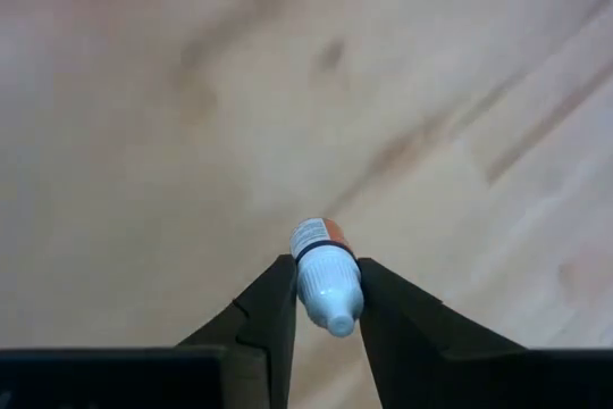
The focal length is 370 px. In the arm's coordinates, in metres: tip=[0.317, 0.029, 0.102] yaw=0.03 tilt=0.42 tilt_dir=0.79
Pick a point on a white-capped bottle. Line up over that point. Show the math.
White-capped bottle: pixel (328, 285)
Where the gripper would land: (256, 233)
Gap right in the picture: about -0.008 m (as if seen from straight overhead; perspective puts the point's pixel right of the landing spot)
Gap up in the picture: about 0.001 m
Picture right, in the arm's axes = (cos(yaw), sin(yaw)) = (cos(0.03), sin(0.03)) = (1.000, 0.030)
Picture up, in the arm's axes = (-sin(yaw), cos(yaw)) = (-0.030, 1.000)
Move = gap right * picture right + gap up * picture up = -0.008 * (1.000, 0.030) + 0.001 * (-0.030, 1.000) = (-0.008, 0.001) m
Target = tip + move = (0.317, 0.029) + (-0.008, 0.001) = (0.309, 0.030) m
Distance to move = sqrt((-0.008)^2 + 0.001^2) = 0.008 m
Lined up to begin with (within 0.02 m)? 0.008 < 0.02, so yes
